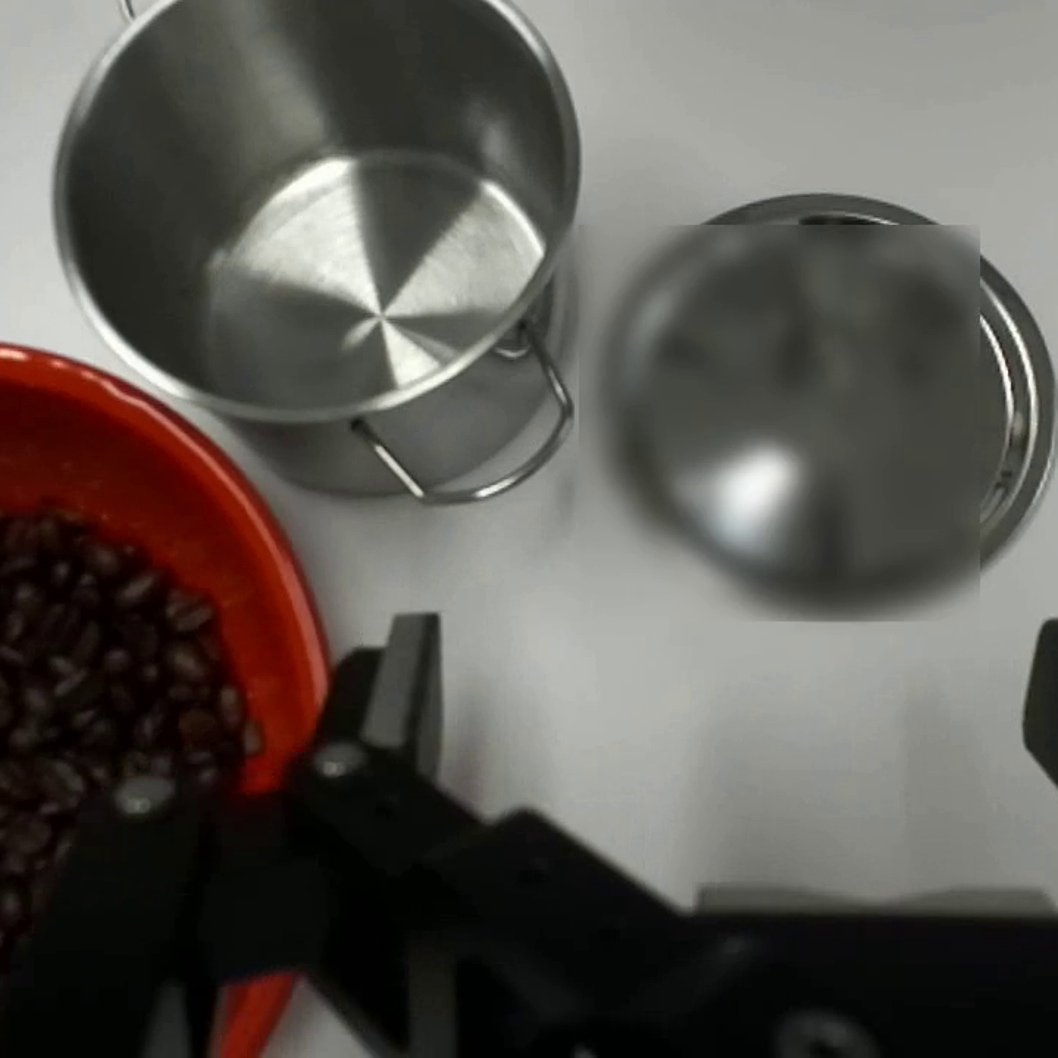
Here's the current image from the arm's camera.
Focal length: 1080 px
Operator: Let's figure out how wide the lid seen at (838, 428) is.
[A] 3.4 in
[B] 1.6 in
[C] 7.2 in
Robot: [A]
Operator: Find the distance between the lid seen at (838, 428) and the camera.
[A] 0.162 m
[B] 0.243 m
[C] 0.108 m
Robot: [B]
